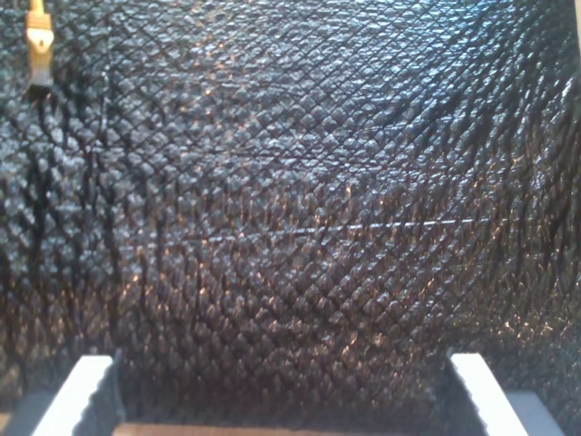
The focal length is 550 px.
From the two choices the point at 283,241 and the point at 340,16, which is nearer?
the point at 283,241

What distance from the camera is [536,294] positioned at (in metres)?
0.307

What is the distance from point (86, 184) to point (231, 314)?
0.315 ft

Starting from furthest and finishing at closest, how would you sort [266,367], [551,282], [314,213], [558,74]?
[558,74], [551,282], [314,213], [266,367]

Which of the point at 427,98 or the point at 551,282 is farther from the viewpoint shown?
the point at 427,98

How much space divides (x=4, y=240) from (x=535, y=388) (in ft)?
0.898

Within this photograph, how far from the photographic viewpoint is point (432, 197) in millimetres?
313

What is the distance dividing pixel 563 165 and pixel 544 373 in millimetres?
131

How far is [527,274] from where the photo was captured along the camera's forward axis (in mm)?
310

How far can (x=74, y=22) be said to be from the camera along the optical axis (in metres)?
0.303

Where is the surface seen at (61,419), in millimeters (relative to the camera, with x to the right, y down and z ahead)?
(-42, 36, 103)

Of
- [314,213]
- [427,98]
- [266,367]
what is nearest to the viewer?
[266,367]

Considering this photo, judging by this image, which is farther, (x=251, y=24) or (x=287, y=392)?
(x=251, y=24)

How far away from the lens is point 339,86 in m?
0.324

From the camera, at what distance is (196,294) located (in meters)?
0.264

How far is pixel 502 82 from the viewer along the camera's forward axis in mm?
357

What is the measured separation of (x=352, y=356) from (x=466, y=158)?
5.41 inches

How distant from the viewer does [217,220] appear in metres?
0.280

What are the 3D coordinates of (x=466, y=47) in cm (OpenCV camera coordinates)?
(11.2, -11.2, 35.9)

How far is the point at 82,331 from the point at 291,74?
0.178 meters

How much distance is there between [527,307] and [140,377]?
0.205 m

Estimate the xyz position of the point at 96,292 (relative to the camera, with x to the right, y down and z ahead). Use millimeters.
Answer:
(-90, 32, 257)

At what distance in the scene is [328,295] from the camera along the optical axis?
279 mm
